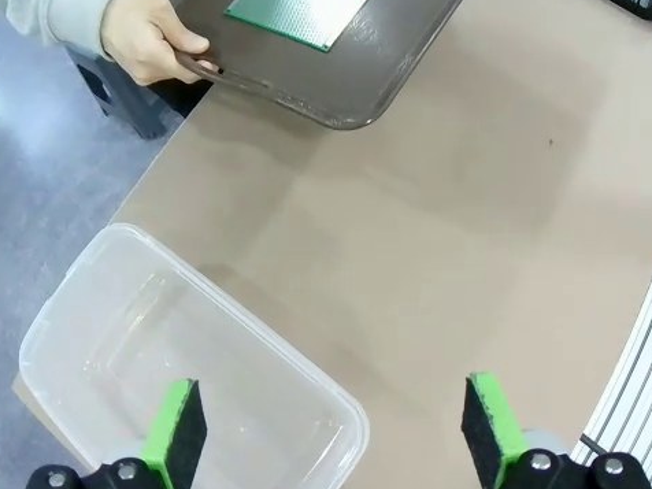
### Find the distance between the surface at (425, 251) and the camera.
About 0.527 m.

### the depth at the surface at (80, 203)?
About 1.560 m.

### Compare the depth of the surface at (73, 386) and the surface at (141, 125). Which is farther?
The surface at (141, 125).

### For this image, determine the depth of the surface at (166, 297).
About 0.539 m.

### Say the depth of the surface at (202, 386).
About 0.509 m.

